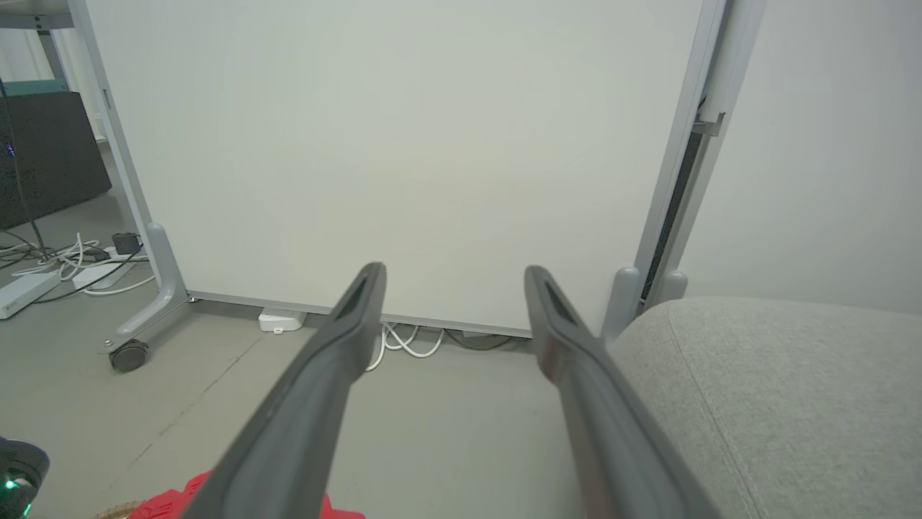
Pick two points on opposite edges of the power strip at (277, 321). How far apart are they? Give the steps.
Actual size ≈ 10.1 cm
Edges: (258, 319), (302, 324)
Apparent size = √((302 − 258)² + (324 − 319)²) = 44 px
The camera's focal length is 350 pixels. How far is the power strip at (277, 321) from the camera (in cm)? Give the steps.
Depth = focal length × actual size / apparent size = 350 × 10.1 / 44 = 80.3 cm
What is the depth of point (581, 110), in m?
0.526
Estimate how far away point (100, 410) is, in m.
0.610
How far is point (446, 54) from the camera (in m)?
0.519
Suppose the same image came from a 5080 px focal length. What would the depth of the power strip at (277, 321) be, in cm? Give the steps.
Depth = focal length × actual size / apparent size = 5080 × 10.1 / 44 = 1166.1 cm
